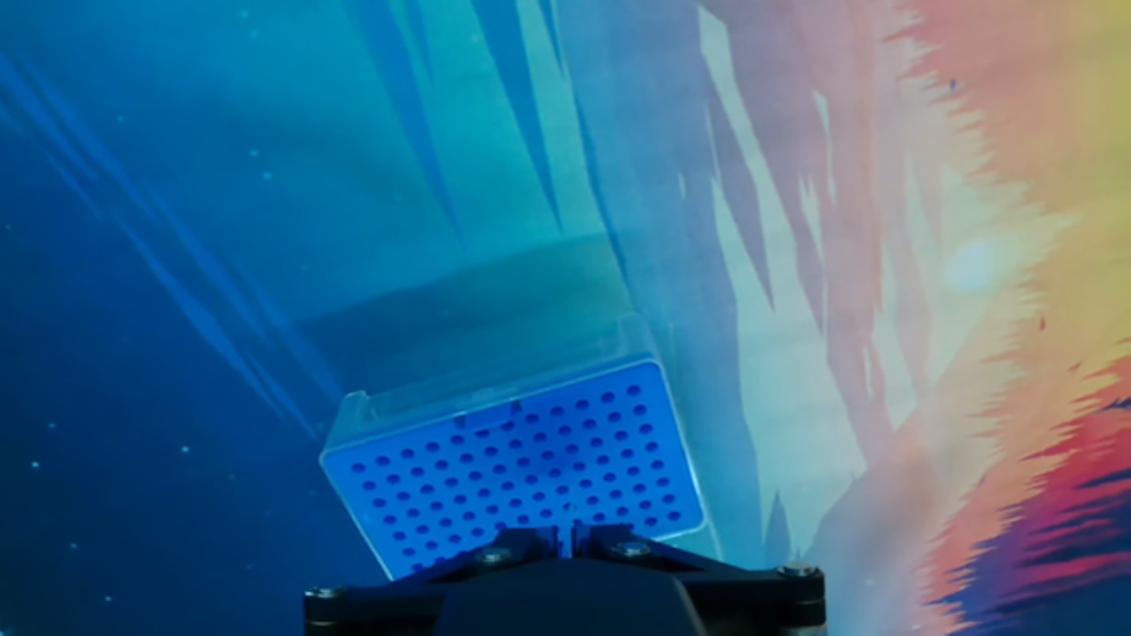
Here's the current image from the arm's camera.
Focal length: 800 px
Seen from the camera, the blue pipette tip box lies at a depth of 28 cm.
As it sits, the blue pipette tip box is 3 cm tall.
